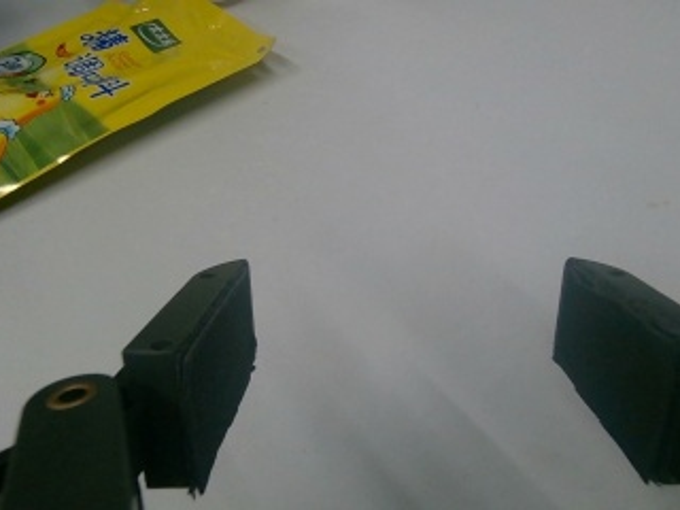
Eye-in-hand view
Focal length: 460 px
[request] camera distance: the spot at column 213, row 334 less than the spot at column 506, row 39?
[reply] Yes.
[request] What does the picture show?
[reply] A yellow printed packet lies on a white surface at the upper left, with two dark gripper fingers open in the foreground.
[request] Depth ordering question: the spot at column 251, row 94 in front of the spot at column 134, row 179 relative to the camera?
[reply] No.
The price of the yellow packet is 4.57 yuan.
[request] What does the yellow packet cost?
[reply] 4.57 yuan
[request] I want to know how far the yellow sauce pouch at column 54, row 96 is from the camera. Measure in centimeters. Digits only.
[reply] 23.4
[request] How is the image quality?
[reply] The image is somewhat dim, soft and grainy.
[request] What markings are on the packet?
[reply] It has blue Chinese characters, a green logo patch and colourful printed artwork.
[request] Quick one: the spot at column 302, row 126 or the spot at column 566, row 154, which is farther out from the camera?
[reply] spot at column 302, row 126
